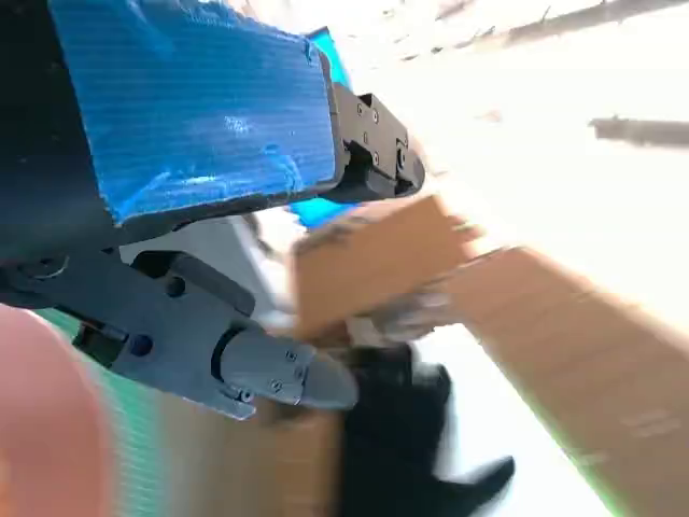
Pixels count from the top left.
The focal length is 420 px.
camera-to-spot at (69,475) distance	28 centimeters
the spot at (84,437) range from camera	29 centimeters
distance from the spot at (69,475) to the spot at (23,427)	5 centimeters
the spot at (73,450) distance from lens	29 centimeters
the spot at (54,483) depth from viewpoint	28 centimeters
